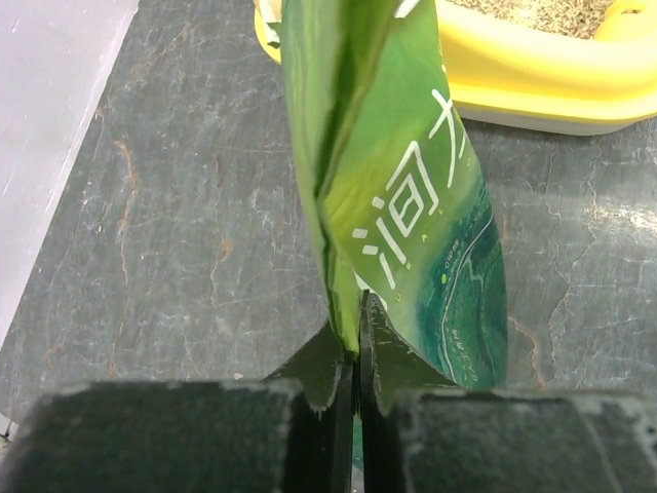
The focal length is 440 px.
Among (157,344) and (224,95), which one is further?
(224,95)

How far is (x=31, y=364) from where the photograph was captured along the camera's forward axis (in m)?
0.54

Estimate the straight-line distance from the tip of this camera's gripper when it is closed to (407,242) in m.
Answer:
0.03

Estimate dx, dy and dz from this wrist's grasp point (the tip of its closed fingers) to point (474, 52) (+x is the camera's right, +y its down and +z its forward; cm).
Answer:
(8.1, -14.0, 12.2)

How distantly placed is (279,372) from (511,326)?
0.29 meters

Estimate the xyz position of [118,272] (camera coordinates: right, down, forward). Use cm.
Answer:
(-23.2, 2.9, 51.2)

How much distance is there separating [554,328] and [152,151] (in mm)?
461

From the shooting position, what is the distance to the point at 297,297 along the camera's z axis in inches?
16.33

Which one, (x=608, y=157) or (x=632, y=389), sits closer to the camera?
(x=632, y=389)

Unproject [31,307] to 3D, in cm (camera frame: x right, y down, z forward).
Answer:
(-35.5, 7.3, 55.8)

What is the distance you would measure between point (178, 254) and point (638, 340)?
1.396ft

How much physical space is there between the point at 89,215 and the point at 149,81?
176 millimetres

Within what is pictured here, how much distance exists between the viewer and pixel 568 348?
315mm

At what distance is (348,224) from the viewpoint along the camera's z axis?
0.450ft

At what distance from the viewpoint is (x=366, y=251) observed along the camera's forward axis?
5.74 inches

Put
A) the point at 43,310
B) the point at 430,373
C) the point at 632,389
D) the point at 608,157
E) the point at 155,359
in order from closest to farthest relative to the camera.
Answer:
the point at 430,373 < the point at 632,389 < the point at 608,157 < the point at 155,359 < the point at 43,310

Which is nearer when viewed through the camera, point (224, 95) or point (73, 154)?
point (224, 95)

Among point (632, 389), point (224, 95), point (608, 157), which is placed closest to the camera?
point (632, 389)

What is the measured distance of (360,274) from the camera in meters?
0.14

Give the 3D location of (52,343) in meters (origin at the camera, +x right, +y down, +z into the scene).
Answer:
(-0.314, 0.111, 0.531)

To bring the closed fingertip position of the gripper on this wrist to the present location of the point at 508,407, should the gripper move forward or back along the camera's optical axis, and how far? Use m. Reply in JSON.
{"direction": "back", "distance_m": 0.117}

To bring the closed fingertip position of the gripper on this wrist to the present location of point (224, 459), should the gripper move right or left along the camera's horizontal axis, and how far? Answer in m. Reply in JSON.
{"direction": "left", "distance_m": 0.018}

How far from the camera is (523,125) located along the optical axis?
1.138ft

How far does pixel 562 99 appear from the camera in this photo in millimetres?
269

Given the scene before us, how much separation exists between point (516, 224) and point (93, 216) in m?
0.47

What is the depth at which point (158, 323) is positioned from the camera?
47.5 centimetres

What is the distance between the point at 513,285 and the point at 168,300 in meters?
0.34
